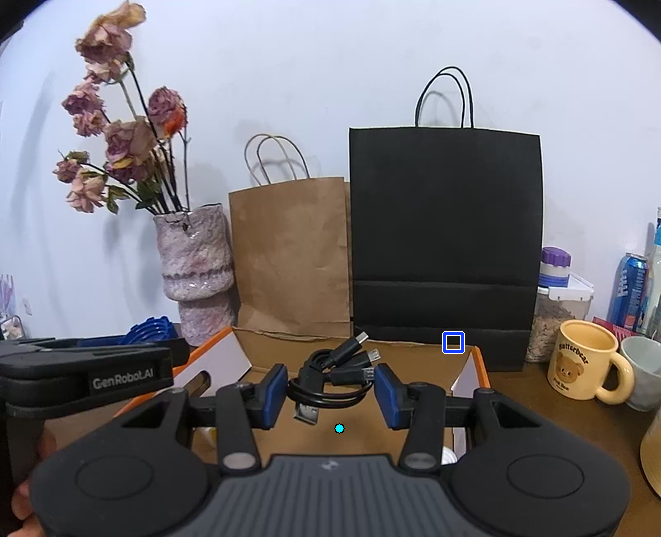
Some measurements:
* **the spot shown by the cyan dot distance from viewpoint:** 317 mm
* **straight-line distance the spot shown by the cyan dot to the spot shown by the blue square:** 194 mm
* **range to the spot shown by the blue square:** 394 mm
